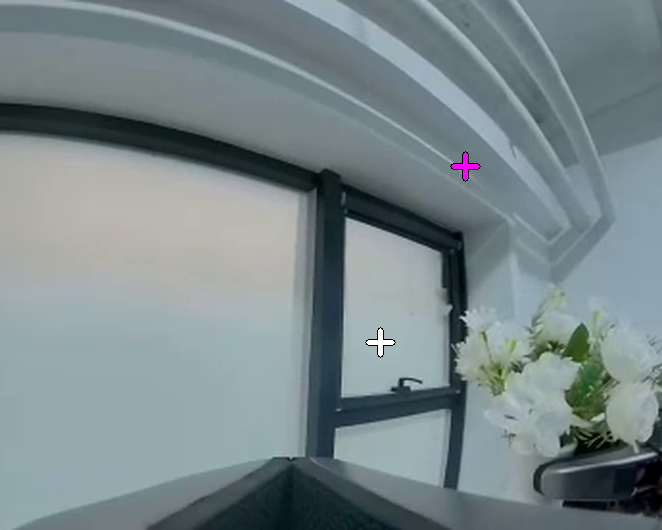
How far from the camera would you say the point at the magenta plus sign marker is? 129.9 cm
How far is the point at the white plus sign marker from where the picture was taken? 114.4 cm
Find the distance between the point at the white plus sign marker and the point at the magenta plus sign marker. 87.9 cm
